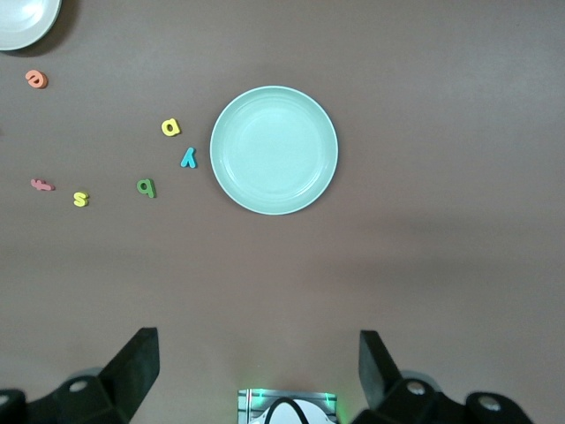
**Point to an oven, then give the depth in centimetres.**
No oven in view, so I can't say.

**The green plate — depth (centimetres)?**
About 55.2 cm from the camera.

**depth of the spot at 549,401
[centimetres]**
Maybe 66.5 cm.

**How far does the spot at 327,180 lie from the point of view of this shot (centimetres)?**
The camera is 54.6 cm from the spot at 327,180.

